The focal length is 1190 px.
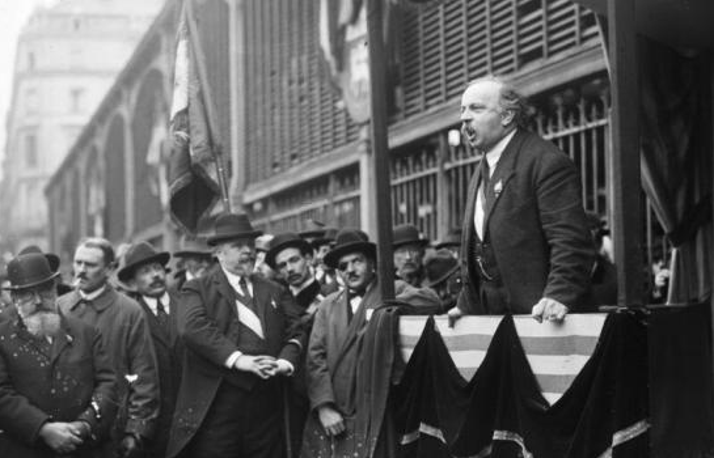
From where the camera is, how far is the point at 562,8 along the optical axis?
9672 mm

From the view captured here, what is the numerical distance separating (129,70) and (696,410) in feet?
90.3

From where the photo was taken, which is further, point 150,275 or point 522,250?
point 150,275

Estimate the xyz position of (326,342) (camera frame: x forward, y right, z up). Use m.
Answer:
(6.99, -0.18, -0.66)

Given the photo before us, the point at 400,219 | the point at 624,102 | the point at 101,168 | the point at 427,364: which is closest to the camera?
the point at 624,102

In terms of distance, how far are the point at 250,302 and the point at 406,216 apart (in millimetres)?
5786

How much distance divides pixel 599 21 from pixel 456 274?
2.03 m

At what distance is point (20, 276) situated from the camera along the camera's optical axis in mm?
6513

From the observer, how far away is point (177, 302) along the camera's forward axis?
720 cm

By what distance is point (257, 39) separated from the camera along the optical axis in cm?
1788

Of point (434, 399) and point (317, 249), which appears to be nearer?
point (434, 399)

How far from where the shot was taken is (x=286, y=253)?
8456mm

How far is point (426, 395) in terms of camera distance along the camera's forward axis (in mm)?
6158

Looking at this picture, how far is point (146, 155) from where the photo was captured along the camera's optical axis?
3433 centimetres

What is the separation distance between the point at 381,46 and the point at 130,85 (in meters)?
28.2

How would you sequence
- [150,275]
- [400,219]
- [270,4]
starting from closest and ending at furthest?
[150,275] < [400,219] < [270,4]

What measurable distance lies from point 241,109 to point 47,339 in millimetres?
13081

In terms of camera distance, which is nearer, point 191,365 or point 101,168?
point 191,365

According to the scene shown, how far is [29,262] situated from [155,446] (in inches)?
65.8

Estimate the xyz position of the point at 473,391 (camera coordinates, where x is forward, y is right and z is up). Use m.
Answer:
(5.62, 0.55, -0.77)

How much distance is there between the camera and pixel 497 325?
18.0 feet

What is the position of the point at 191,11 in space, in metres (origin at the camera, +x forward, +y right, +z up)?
(8.29, -1.15, 1.52)

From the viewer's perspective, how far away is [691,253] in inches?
292
